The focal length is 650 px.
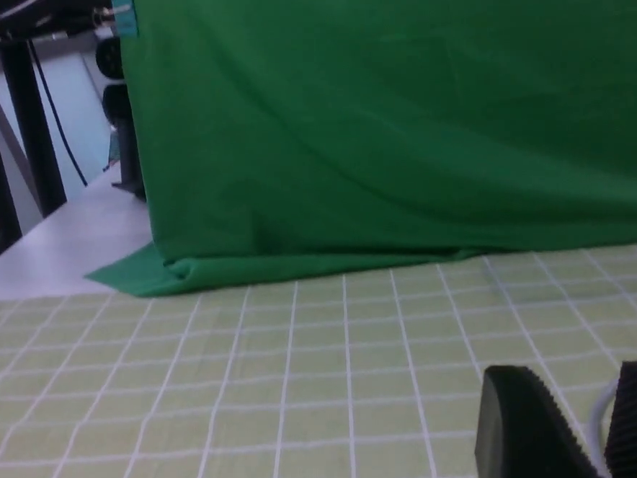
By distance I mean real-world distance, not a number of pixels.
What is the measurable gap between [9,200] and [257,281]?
2.222 feet

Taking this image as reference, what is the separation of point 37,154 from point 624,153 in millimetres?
1052

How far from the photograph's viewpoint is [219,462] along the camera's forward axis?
41.2 centimetres

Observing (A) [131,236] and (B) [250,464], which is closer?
(B) [250,464]

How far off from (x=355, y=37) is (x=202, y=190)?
21.3cm

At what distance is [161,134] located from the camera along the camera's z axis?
25.65 inches

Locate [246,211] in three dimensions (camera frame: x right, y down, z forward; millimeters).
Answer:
(-73, -28, 661)

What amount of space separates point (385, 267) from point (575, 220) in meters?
0.192

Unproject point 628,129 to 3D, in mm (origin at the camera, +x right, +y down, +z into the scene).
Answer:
(292, -103, 613)

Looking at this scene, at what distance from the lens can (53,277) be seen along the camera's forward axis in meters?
0.736

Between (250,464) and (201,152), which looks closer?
(250,464)

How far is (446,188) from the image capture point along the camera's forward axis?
634mm

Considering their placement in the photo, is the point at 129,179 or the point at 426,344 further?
the point at 129,179

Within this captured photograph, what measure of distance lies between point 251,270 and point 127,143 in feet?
1.415

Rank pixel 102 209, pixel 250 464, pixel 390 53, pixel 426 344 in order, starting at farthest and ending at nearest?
pixel 102 209, pixel 390 53, pixel 426 344, pixel 250 464

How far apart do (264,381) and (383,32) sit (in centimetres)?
33.1

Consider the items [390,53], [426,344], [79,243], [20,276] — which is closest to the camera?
[426,344]

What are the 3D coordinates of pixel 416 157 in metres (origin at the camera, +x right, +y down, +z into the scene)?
(0.094, -0.078, 0.626)

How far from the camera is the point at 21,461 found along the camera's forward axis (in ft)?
1.430

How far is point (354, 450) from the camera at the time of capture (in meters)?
0.410

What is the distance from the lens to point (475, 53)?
0.598 m

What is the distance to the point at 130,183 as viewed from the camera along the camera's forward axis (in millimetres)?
982

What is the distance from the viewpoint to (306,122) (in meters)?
0.625
